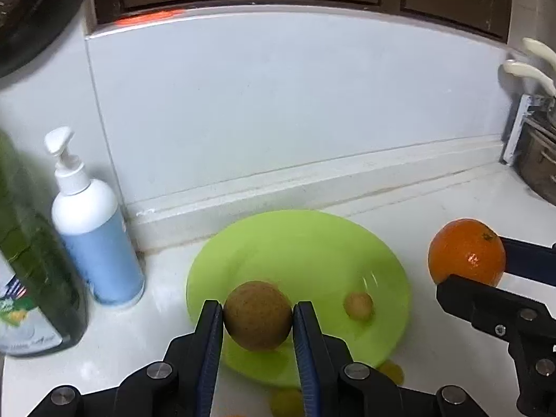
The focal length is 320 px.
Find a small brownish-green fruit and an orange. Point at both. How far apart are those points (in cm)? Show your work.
Small brownish-green fruit: at (256, 311), depth ≈ 11.3 cm
Orange: at (467, 249), depth ≈ 12.0 cm
Difference in the image plane ≈ 9.5 cm
Depth difference = 12.0 - 11.3 = 0.7 cm
Distance = √(difference in the image plane² + depth difference²) = √(9.5² + 0.7²) = 9.5 cm
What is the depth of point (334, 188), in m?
0.42
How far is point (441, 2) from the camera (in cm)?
36.7
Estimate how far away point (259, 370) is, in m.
0.24
